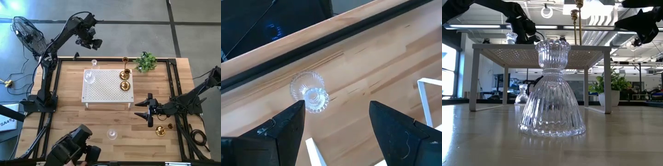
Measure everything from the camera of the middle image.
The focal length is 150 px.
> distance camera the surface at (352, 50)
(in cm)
31.2 centimetres.
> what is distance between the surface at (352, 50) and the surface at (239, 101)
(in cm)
23.9 centimetres.
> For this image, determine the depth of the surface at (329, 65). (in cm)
30.4 centimetres.
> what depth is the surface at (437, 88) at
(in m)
0.403 metres.
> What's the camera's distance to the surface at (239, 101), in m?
0.265 metres.
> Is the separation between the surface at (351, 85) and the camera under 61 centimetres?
Yes.
